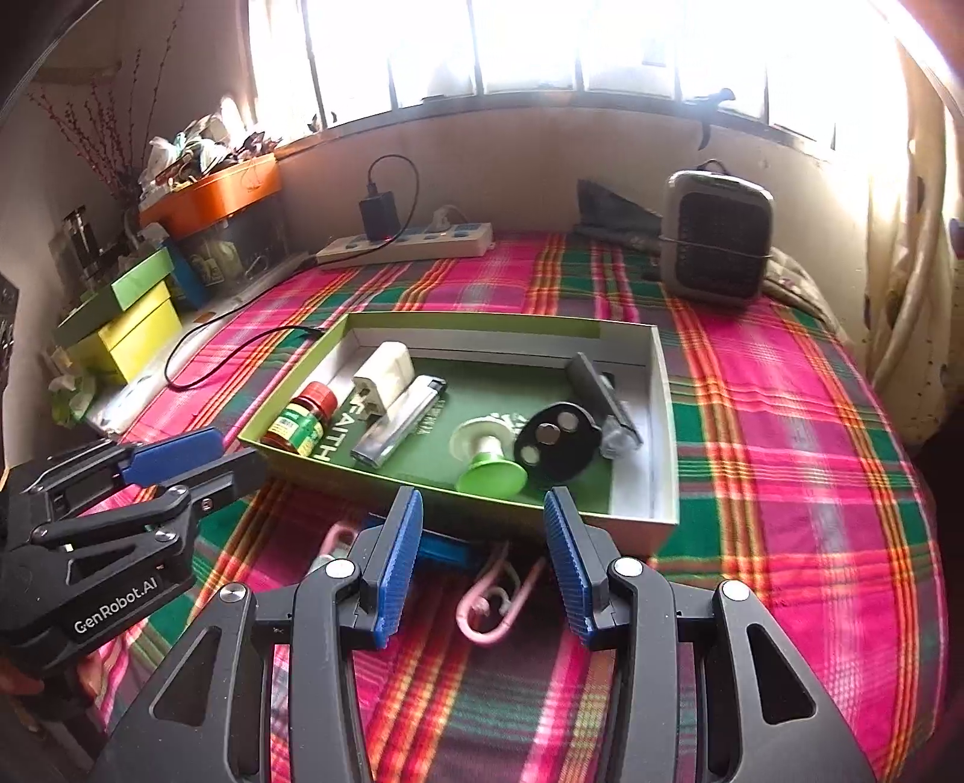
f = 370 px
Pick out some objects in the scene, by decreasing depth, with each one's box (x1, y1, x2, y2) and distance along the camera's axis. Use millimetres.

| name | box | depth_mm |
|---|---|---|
| black power adapter | [359, 178, 401, 242] | 457 |
| white power strip | [316, 223, 493, 269] | 430 |
| orange storage box | [140, 154, 281, 241] | 366 |
| gray electric heater | [660, 170, 773, 307] | 268 |
| green cardboard box | [240, 312, 678, 556] | 264 |
| white plastic charger | [352, 342, 415, 416] | 233 |
| small jar with red lid | [261, 382, 338, 457] | 206 |
| black round disc | [513, 402, 601, 485] | 185 |
| green and white plunger | [449, 416, 527, 499] | 182 |

